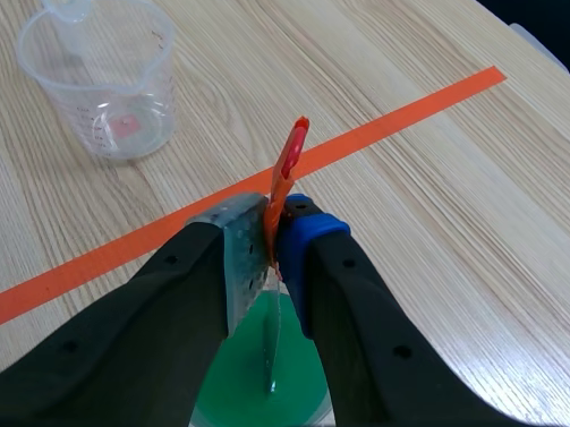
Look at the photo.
What's the depth of the surface at (298,73) in this frame?
Options: 7.5 inches | 15.6 inches | 32.3 inches
15.6 inches
Taking depth into account, what's the distance between the green liquid at (251,377) and the surface at (457,39)?
Options: 10.1 inches | 21.4 inches | 14.7 inches | 31.2 inches
14.7 inches
For this image, determine the depth of the green liquid at (251,377).
Options: 17.6 inches | 10.1 inches
10.1 inches
So how much further back is the surface at (34,256) than the surface at (94,331), then?
Options: 9.0 inches | 14.3 inches
9.0 inches
